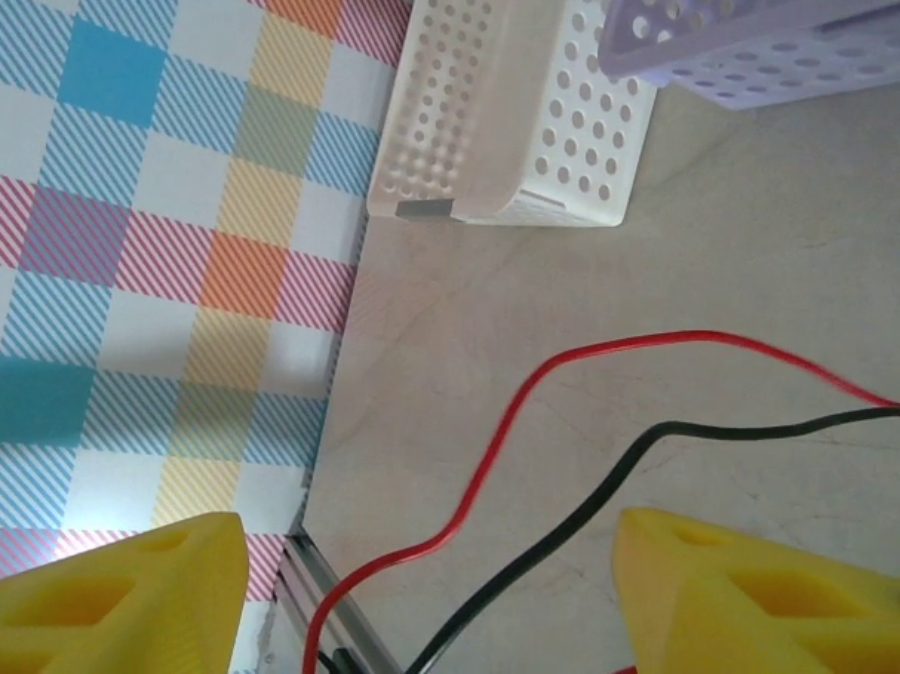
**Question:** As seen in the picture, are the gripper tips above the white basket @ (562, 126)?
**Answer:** No

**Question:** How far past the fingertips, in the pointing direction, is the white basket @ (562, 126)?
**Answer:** Around 10 in

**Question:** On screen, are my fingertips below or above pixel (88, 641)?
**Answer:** Above

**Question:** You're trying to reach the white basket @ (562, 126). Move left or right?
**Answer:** Right

